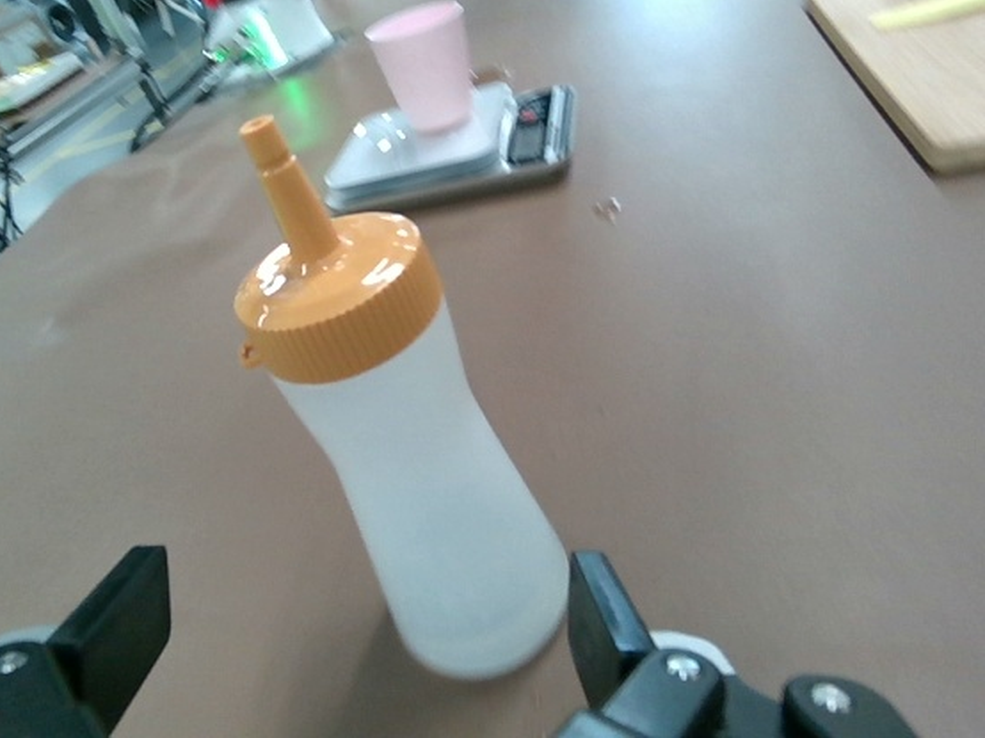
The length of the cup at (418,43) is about 10.4 cm.
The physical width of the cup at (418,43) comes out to 6.7 cm.
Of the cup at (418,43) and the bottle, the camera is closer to the bottle.
